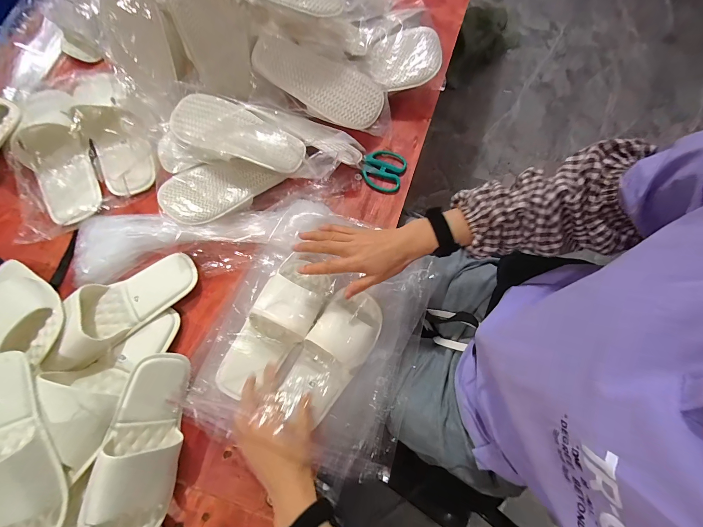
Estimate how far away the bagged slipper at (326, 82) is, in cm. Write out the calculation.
Edges: (250, 57), (381, 112)
Real size across the view: about 26.4 cm
Size in pixels = sqrt((381 - 250)^2 + (112 - 57)^2) = 142 px
Focal length: about 300 px
Depth = focal length * real size / size in pixels = 300 * 26.4 / 142 = 55.8 cm
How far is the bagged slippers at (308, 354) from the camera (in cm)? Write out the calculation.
Edges: (312, 201), (225, 438)
Real size across the view: about 39.4 cm
Size in pixels = sqrt((312 - 225)^2 + (438 - 201)^2) = 252 px
Depth = focal length * real size / size in pixels = 300 * 39.4 / 252 = 46.9 cm
